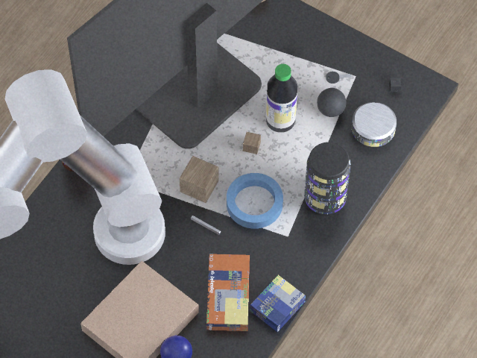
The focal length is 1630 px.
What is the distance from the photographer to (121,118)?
3.00 meters

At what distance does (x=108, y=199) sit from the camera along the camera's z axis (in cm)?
283.1

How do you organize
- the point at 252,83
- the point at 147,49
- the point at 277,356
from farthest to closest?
1. the point at 277,356
2. the point at 252,83
3. the point at 147,49

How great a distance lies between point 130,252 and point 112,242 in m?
0.04

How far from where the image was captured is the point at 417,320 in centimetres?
380.2

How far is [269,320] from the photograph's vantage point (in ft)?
9.60

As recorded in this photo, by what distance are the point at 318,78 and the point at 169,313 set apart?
1.958 ft

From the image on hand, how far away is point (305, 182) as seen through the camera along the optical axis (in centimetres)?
309.4

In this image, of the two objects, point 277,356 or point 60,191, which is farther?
point 277,356

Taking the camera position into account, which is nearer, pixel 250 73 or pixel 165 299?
pixel 165 299

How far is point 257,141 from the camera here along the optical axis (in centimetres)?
310.6

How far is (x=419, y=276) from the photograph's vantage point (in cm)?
385.8

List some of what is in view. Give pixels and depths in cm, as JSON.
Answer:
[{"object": "key", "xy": [335, 77], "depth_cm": 320.9}, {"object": "ball", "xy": [331, 102], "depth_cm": 312.1}]

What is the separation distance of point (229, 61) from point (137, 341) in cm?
63.5

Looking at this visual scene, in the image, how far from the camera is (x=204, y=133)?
10.289 ft

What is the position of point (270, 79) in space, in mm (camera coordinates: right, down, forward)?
(61, -186, 3050)

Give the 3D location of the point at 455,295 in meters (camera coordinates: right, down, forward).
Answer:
(0.510, 0.275, 3.834)

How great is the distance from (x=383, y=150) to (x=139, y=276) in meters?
0.54
